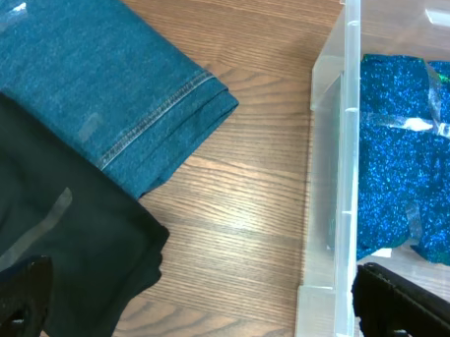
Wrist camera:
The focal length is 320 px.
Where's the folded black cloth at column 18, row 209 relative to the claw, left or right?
left
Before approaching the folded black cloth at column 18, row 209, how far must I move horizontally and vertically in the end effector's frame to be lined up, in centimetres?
left 17.8, down 10.2
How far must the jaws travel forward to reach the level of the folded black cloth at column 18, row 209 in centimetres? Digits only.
17.8
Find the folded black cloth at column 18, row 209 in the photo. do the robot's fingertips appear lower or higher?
lower
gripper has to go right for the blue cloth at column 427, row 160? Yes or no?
yes
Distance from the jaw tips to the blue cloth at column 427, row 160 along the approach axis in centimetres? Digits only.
22.0
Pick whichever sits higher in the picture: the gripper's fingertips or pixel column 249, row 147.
pixel column 249, row 147
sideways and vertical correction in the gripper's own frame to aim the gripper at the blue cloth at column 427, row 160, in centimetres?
right 22.6, down 7.0
